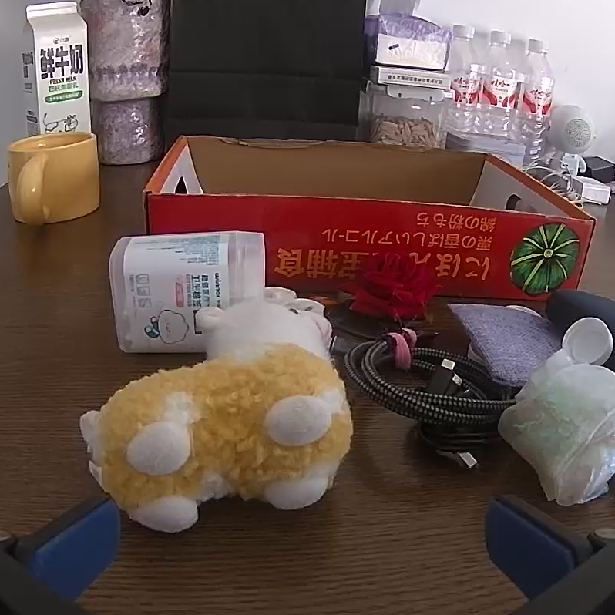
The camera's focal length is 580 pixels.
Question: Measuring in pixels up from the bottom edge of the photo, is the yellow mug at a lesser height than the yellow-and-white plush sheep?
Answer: No.

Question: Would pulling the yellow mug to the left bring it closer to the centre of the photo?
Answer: No.

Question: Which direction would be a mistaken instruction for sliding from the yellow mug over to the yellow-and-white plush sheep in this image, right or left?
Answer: Left.

